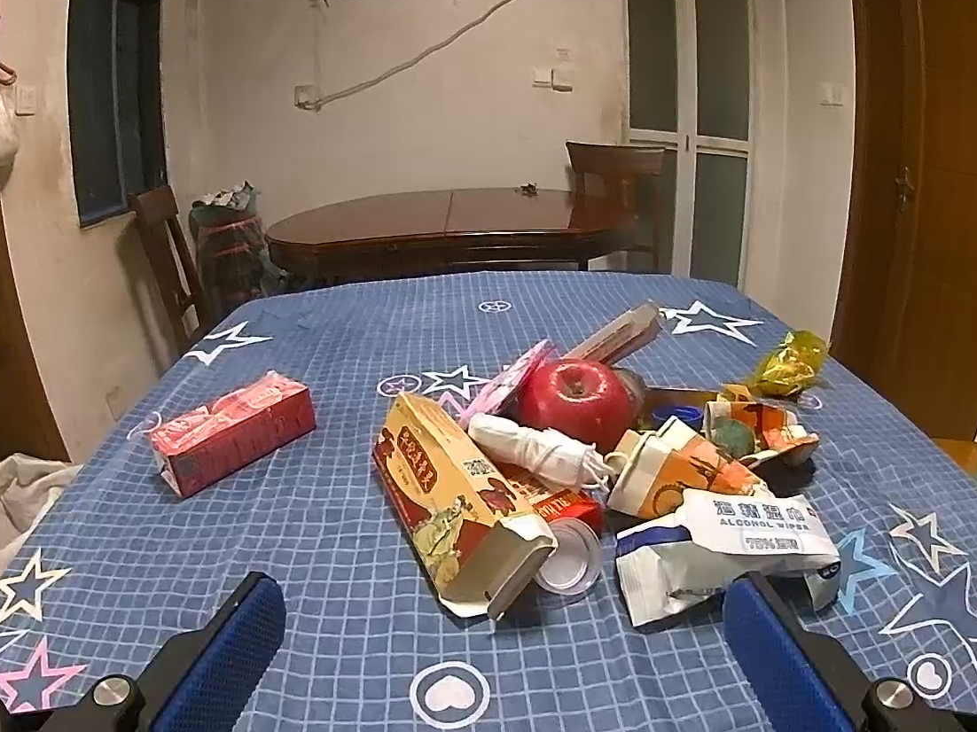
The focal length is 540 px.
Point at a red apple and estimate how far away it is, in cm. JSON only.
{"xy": [580, 399], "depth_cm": 35.2}
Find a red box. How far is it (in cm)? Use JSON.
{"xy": [200, 447], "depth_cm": 35.4}
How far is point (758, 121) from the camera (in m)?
2.04
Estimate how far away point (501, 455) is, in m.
0.34
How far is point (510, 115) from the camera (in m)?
2.02
